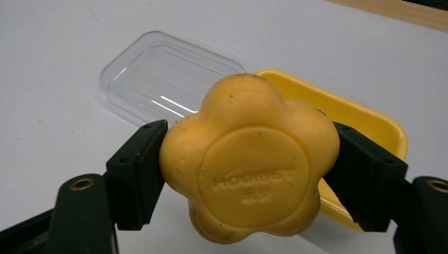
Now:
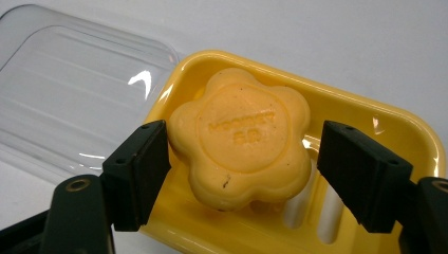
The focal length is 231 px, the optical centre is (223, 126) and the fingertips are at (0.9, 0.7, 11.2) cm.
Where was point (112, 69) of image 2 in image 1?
[198, 75]
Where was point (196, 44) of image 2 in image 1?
[259, 65]
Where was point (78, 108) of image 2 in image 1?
[173, 95]
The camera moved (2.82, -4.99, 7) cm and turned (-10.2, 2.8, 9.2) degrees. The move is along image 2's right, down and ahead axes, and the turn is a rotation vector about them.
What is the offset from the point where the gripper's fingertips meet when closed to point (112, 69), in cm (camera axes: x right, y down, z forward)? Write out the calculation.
Match in image 1: (198, 75)
Lens distortion: small
Corrected for the turn = (198, 75) rotated by (10.2, -2.8, -9.2) degrees = (173, 35)
Disparity in x = 173 - 112 = 61 px
Pixels from centre = 173 - 223 = -50 px
Depth = (focal length * move right - pixels from centre * move ahead) / disparity = (231 * 2.82 - (-50) * 7) / 61 = (651.42 - (-350)) / 61 = 1001.42 / 61 = 16.4 cm
Right of the camera = (x - centre x) * depth / focal length = (112 - 223) * 16.4 / 231 = -7.9 cm
Down from the camera = (y - centre y) * depth / focal length = (69 - 126) * 16.4 / 231 = -4.0 cm
Offset = (right, down, depth) - fingertips = (-7.9, -4.0, 16.4) - (0.9, 0.7, 11.2) = (-8.8, -4.7, 5.2) cm
Would the fingertips close on that exact spot? no
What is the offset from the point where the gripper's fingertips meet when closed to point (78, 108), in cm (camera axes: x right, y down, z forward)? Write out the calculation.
Match in image 1: (173, 95)
Lens distortion: small
Corrected for the turn = (173, 95) rotated by (10.2, -2.8, -9.2) degrees = (151, 61)
Disparity in x = 151 - 78 = 73 px
Pixels from centre = 151 - 223 = -72 px
Depth = (focal length * move right - pixels from centre * move ahead) / disparity = (231 * 2.82 - (-72) * 7) / 73 = (651.42 - (-504)) / 73 = 1155.42 / 73 = 15.8 cm
Right of the camera = (x - centre x) * depth / focal length = (78 - 223) * 15.8 / 231 = -9.9 cm
Down from the camera = (y - centre y) * depth / focal length = (108 - 126) * 15.8 / 231 = -1.2 cm
Offset = (right, down, depth) - fingertips = (-9.9, -1.2, 15.8) - (0.9, 0.7, 11.2) = (-10.8, -1.9, 4.6) cm
Would the fingertips close on that exact spot? no
